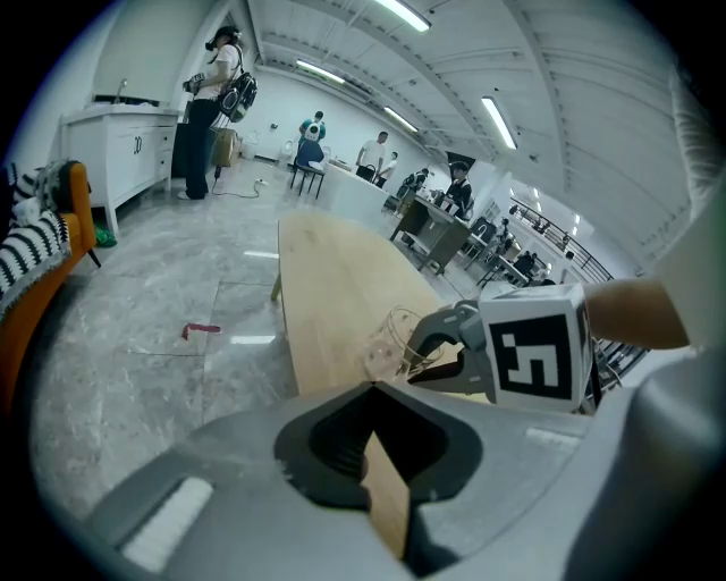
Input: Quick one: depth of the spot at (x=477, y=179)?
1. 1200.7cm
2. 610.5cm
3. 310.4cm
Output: 3
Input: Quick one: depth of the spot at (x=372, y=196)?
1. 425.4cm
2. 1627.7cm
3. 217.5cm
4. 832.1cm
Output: 3
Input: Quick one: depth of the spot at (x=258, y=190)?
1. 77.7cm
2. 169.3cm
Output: 2
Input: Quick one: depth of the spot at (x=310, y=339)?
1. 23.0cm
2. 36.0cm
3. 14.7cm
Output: 1
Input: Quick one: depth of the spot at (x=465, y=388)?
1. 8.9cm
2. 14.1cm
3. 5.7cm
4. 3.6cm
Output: 2
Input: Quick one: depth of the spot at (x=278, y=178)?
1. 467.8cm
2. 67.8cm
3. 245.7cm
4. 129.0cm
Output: 3
